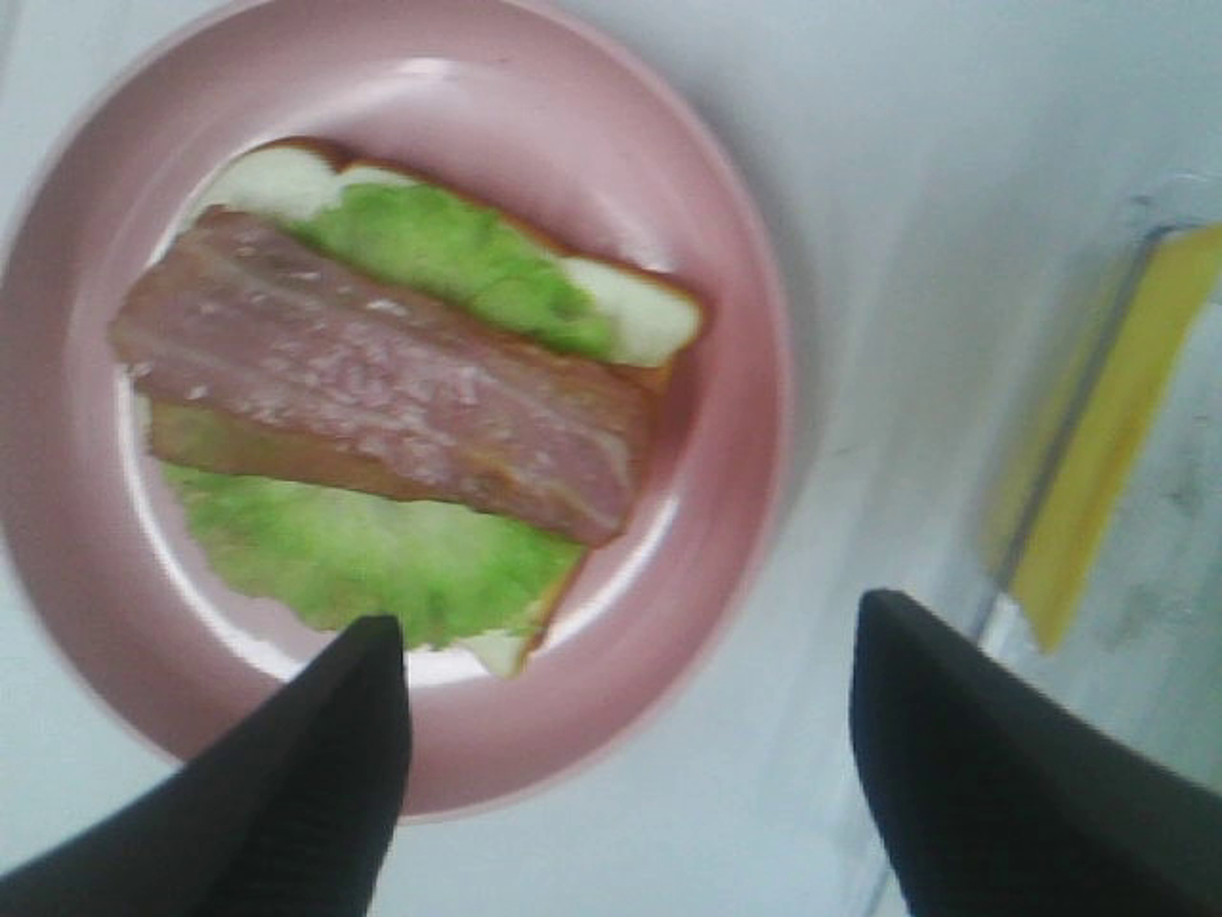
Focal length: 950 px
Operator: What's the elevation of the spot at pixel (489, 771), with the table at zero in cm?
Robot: 2.5cm
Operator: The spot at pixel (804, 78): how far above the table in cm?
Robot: 0.0cm
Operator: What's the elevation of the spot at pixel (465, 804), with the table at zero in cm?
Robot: 3.1cm
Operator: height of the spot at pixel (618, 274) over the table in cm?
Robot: 2.3cm
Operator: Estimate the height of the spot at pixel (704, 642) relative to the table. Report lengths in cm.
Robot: 3.4cm
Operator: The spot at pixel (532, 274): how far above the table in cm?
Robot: 3.0cm
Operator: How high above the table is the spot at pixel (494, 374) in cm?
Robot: 3.3cm
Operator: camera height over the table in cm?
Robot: 25.9cm
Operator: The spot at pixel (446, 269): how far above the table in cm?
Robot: 2.9cm
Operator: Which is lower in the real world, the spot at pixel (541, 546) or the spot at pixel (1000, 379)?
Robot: the spot at pixel (1000, 379)
